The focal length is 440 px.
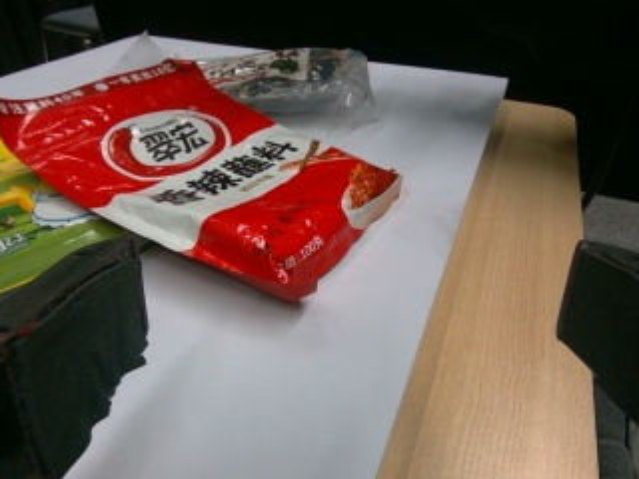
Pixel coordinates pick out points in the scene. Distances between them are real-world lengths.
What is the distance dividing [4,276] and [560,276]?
284 millimetres

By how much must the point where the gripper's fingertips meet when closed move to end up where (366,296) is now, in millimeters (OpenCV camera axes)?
(15, 20, 95)

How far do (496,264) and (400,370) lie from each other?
0.115m

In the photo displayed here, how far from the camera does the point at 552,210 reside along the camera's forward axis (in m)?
0.305

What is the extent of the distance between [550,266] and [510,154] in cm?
14.4

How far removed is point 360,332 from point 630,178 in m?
1.295

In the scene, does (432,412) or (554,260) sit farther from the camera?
(554,260)

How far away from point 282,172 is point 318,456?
0.162 metres

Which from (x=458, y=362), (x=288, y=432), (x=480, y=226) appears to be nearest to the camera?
(x=288, y=432)

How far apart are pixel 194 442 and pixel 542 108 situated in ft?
1.504

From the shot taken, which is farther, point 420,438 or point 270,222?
point 270,222

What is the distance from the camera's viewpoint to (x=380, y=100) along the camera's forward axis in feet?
1.347

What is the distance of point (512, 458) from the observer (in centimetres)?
16.7

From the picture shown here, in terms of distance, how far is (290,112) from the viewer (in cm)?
35.1

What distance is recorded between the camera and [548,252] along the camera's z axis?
26.8 centimetres

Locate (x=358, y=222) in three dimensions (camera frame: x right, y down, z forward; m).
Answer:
(0.021, -0.009, 0.232)

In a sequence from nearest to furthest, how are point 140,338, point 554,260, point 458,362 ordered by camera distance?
point 140,338 < point 458,362 < point 554,260

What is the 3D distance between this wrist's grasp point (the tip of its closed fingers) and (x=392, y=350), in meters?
0.085

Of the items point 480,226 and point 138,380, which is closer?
point 138,380

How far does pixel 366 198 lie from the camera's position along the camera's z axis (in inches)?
9.36

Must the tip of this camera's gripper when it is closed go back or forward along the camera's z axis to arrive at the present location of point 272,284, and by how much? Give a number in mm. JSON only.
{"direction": "forward", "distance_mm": 73}

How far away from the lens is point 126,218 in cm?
21.4

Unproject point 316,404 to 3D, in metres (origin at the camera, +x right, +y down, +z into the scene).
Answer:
(-0.001, 0.062, 0.164)

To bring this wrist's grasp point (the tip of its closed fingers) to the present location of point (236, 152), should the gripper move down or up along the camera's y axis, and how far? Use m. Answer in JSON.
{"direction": "up", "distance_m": 0.064}

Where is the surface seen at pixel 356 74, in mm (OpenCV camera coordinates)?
(30, -136, 358)

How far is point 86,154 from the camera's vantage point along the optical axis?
0.246 metres

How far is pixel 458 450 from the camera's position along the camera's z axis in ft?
0.553
